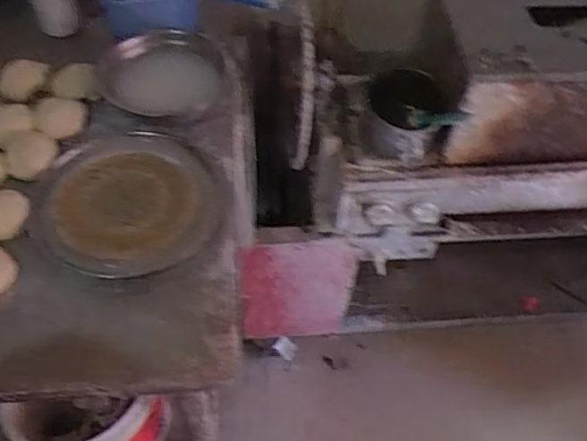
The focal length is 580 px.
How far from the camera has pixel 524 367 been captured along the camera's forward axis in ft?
4.803

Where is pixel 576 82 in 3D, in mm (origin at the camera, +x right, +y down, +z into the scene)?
(446, -218, 916)

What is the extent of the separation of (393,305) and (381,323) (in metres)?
0.054

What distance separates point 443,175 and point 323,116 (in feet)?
0.774

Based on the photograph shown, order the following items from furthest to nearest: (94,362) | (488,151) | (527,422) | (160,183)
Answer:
(527,422) > (488,151) > (160,183) > (94,362)

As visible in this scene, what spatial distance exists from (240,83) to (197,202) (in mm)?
241

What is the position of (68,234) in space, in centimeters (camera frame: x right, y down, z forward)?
(-27.9, 1.7, 72.1)

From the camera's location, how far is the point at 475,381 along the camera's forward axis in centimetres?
146.1

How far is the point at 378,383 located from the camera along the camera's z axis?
4.747 ft

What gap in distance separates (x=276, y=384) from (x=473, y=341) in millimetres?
511

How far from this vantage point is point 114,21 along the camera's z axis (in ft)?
3.178

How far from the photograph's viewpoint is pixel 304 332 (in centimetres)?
143.1

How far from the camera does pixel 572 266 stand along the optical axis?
1.500m

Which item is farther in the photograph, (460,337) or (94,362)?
(460,337)

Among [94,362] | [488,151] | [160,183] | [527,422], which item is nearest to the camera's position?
[94,362]

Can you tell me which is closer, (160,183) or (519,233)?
(160,183)

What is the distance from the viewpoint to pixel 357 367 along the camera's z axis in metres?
1.479

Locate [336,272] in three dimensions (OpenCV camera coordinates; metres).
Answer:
(0.087, 0.106, 1.198)

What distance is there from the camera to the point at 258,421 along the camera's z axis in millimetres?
1400

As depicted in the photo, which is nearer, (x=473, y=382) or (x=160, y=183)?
(x=160, y=183)

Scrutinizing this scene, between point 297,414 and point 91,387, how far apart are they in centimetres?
85.1

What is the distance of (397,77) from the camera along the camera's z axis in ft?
3.401

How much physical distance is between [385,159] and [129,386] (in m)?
0.590
